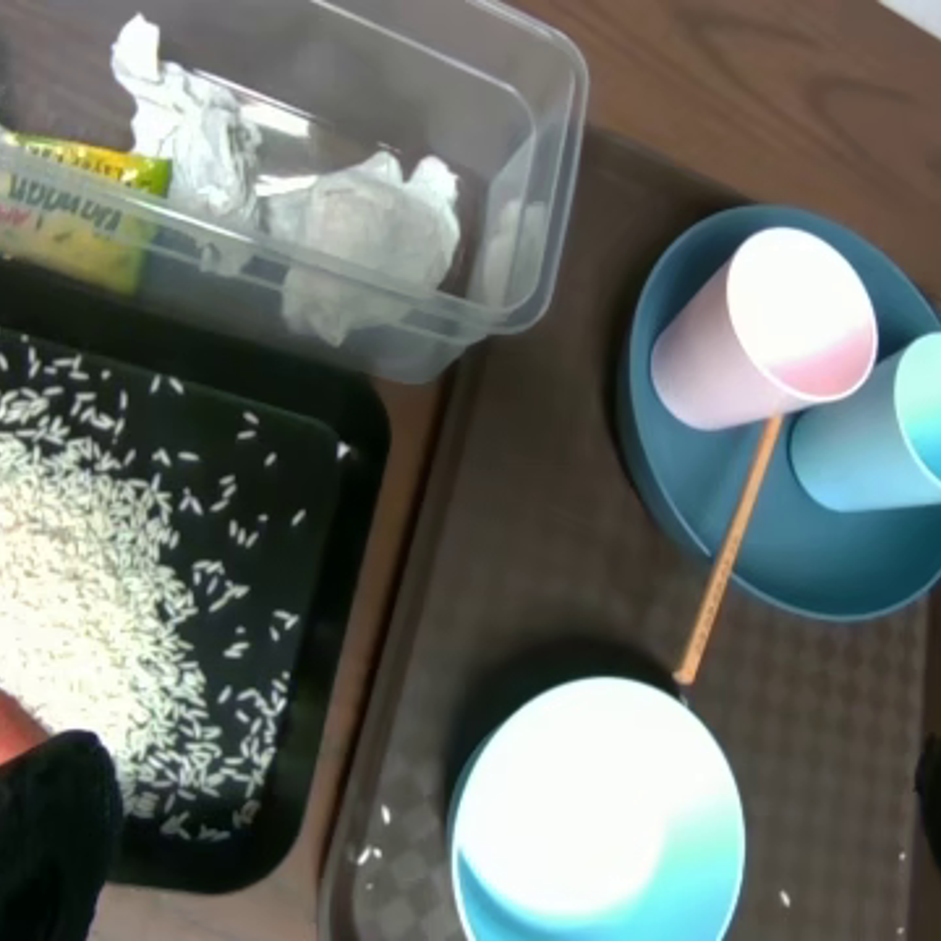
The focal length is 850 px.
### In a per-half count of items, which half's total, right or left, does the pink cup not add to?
Left

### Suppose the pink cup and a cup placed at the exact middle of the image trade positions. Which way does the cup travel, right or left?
Right

